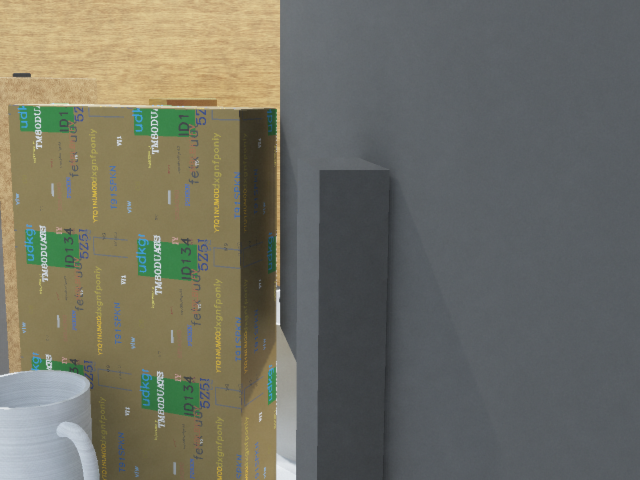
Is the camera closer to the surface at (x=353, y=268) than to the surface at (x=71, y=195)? yep
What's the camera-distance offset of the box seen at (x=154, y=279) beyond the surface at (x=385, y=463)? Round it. 30 cm
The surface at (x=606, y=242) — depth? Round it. 16 cm
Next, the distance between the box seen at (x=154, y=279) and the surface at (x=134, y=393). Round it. 9 cm
